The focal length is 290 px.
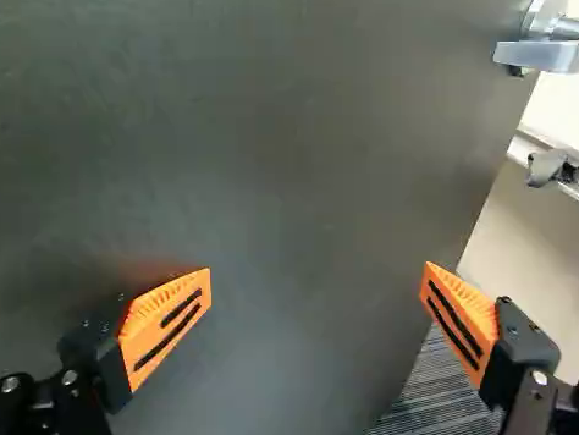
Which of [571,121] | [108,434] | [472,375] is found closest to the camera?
[108,434]

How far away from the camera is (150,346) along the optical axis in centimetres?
13.8

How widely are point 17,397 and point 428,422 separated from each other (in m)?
1.071

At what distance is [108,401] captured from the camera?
0.113m

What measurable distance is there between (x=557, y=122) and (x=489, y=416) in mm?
865

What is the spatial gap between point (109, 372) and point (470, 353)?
149 mm

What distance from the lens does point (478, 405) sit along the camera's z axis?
0.886m

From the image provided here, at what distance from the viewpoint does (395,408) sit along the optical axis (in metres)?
0.899

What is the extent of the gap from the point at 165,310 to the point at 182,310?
17mm

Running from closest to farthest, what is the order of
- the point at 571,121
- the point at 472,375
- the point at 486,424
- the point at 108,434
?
the point at 108,434, the point at 472,375, the point at 571,121, the point at 486,424

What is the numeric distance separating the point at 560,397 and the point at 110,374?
0.163 metres

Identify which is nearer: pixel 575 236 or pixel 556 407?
pixel 556 407

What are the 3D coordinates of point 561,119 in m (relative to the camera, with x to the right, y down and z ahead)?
(0.667, -0.242, 0.657)

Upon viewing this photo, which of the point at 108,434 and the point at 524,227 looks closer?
the point at 108,434

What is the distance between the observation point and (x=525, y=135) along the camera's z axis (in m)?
0.755

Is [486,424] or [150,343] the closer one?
[150,343]

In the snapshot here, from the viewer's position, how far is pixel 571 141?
25.33 inches

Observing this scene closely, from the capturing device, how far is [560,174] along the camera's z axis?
63.0cm

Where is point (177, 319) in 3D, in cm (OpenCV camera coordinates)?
(-6.1, 5.5, 16.4)

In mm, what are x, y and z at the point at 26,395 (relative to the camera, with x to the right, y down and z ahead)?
(-89, 60, 102)

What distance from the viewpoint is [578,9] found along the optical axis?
574 millimetres

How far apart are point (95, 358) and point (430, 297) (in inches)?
6.41

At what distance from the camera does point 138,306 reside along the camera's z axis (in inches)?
5.50
